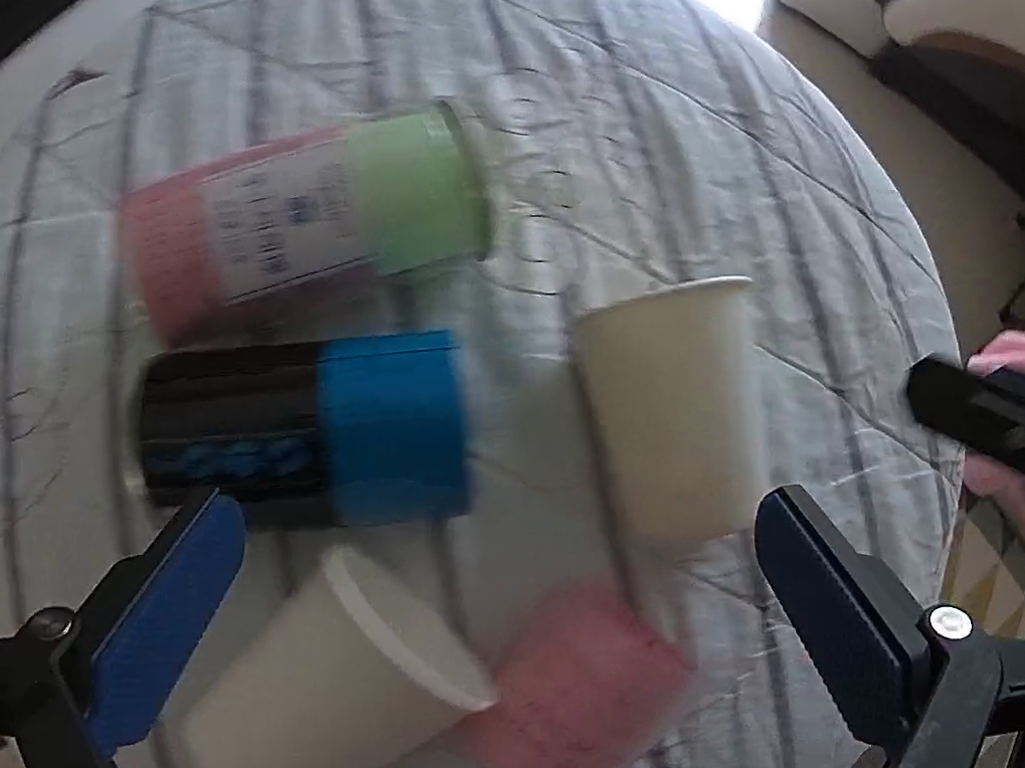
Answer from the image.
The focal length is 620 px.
If a printer prints this photo starting from its bottom edge, which of the green lid or the white paper cup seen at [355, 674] gets printed first? -> The white paper cup
Suppose the photo is turned upside down. Does the white paper cup end up nearer the top than the green lid? -> Yes
Should a rope on the white paper cup be pulled rightwards to centre it in the frame? -> Yes
